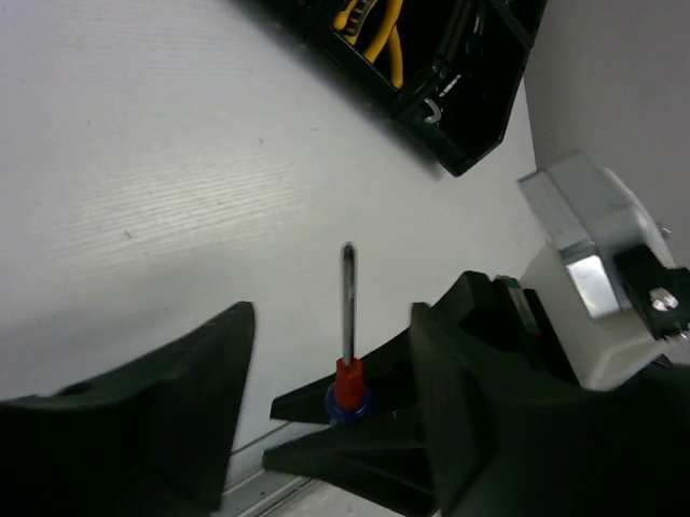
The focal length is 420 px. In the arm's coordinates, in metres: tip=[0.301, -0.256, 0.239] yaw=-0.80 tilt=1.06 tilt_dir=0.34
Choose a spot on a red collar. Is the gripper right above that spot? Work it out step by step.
Red collar: at (347, 382)
Going straight down, the gripper lands at: (169, 292)
Gap right in the picture ≈ 0.020 m
Gap up in the picture ≈ -0.032 m
Picture right, in the arm's axes = (cos(yaw), sin(yaw)) = (cos(-0.80), sin(-0.80)) = (0.697, -0.717)
Picture up, in the arm's axes = (-sin(yaw), cos(yaw)) = (0.717, 0.697)
Move = gap right × picture right + gap up × picture up = 0.020 × (0.697, -0.717) + (-0.032) × (0.717, 0.697) = (-0.009, -0.037) m
Target = tip + move = (0.301, -0.256) + (-0.009, -0.037) = (0.292, -0.293) m
Length of the move = √((-0.009)² + (-0.037)²) = 0.038 m
Lined up (within 0.02 m)? 0.038 ≥ 0.02, so no
